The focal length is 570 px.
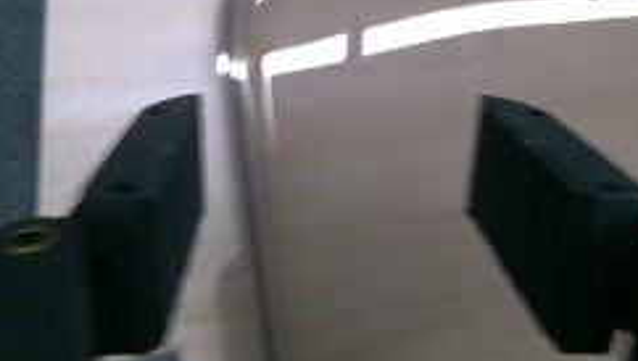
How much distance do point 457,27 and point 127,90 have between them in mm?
101

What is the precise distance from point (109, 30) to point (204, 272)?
0.079 meters

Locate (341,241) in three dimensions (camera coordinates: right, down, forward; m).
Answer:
(0.006, 0.016, 0.156)

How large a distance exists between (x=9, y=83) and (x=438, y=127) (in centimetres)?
82.3

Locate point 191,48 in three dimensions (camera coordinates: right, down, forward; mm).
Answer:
(-38, -40, 168)

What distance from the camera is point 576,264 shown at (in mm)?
79

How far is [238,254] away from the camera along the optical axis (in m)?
0.154

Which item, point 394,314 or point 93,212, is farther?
point 394,314

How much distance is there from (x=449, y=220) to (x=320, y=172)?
3.8 cm

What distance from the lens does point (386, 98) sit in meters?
0.167

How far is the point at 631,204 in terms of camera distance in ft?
0.252

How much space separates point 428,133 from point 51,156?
0.107 m

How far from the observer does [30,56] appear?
0.825 metres

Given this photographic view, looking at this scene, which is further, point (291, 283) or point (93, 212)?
point (291, 283)

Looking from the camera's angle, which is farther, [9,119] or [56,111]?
[9,119]

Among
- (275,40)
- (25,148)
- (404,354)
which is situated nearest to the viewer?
(404,354)

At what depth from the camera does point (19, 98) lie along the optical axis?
2.662ft

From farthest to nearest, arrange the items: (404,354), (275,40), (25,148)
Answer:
(25,148) > (275,40) > (404,354)

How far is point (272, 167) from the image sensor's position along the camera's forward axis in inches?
6.32

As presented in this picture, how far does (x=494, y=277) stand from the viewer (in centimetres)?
15.6

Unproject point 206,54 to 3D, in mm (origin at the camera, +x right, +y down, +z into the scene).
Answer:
(-33, -38, 168)

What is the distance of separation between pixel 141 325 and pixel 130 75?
4.12 inches

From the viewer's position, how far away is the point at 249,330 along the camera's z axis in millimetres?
149
